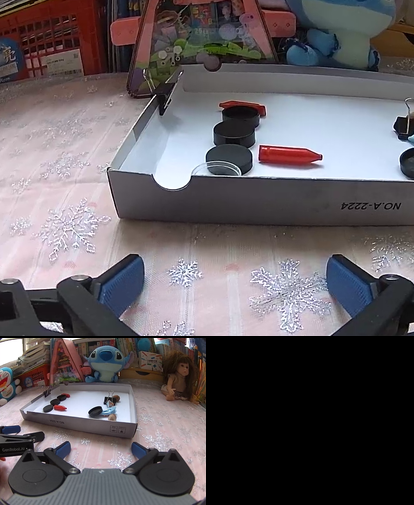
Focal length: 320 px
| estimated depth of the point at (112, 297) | 112 mm |
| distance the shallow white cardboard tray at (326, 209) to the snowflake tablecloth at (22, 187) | 220 mm |
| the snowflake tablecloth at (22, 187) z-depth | 227 mm |
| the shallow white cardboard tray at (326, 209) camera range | 170 mm |
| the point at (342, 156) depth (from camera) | 244 mm |
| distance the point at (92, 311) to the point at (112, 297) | 38 mm |
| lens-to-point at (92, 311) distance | 77 mm |
